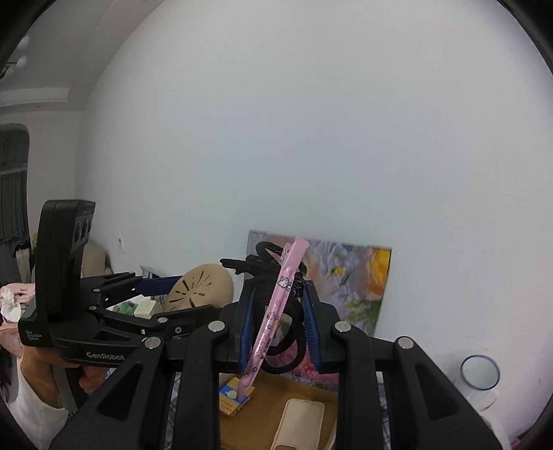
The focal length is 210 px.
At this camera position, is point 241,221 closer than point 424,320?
No

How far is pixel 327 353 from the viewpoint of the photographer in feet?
0.216

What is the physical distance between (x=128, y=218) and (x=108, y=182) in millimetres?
335

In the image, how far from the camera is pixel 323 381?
35.2 centimetres

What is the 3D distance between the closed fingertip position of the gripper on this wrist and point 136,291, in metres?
0.168

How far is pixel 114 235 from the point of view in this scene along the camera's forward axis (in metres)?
0.886

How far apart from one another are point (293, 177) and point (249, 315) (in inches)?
13.93

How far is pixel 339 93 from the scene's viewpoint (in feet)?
1.103

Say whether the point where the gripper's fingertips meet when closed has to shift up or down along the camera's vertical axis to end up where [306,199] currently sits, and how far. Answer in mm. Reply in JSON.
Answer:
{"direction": "up", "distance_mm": 96}

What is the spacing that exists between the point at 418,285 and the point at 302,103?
0.418m

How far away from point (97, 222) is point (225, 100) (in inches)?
47.97

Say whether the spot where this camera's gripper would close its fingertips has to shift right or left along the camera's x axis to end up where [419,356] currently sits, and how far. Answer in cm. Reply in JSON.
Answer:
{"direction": "right", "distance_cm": 4.9}

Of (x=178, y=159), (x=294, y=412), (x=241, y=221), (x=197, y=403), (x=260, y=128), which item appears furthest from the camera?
(x=178, y=159)

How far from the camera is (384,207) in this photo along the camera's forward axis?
336 mm

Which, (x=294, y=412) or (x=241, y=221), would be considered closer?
(x=294, y=412)

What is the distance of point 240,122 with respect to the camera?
0.446 metres

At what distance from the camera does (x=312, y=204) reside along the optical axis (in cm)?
39.6

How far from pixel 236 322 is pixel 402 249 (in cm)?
34.6

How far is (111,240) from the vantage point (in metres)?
0.922

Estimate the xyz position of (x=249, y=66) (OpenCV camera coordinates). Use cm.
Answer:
(-6.9, -41.4, 41.5)

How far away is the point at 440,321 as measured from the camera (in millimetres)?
303

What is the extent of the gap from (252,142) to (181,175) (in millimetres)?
257

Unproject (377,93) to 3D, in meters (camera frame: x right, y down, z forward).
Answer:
(0.188, -0.255, 0.303)

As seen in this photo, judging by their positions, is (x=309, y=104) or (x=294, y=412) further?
(x=309, y=104)

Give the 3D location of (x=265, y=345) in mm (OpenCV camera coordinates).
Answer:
(-5, 50, 84)

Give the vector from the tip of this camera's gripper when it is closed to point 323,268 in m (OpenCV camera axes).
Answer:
(0.082, 0.031, 0.241)

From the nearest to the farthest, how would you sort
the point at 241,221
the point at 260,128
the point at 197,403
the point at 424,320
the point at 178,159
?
the point at 197,403 → the point at 424,320 → the point at 260,128 → the point at 241,221 → the point at 178,159
